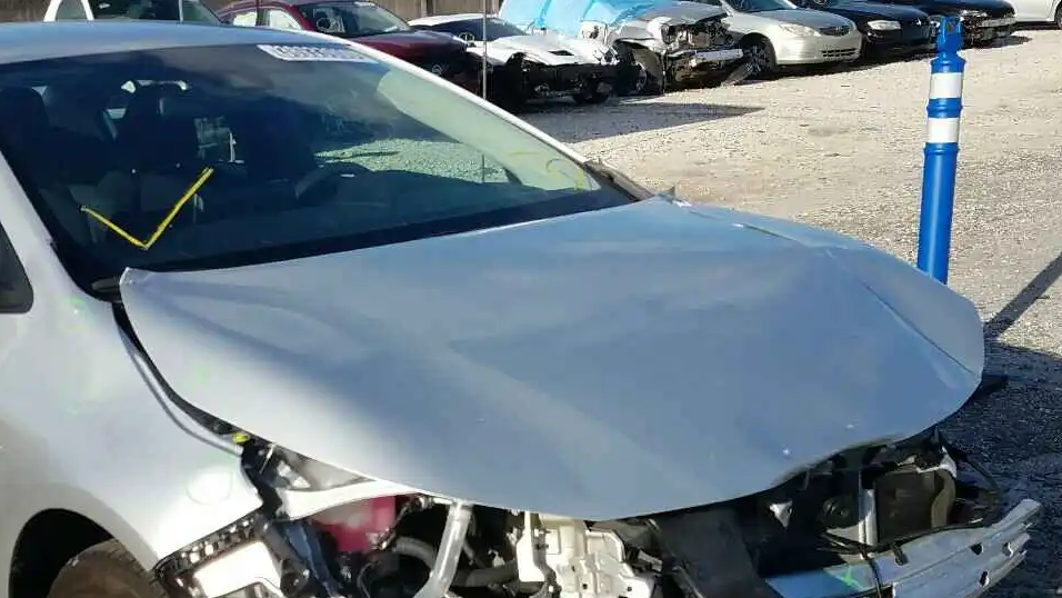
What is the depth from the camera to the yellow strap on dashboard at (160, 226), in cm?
332.2
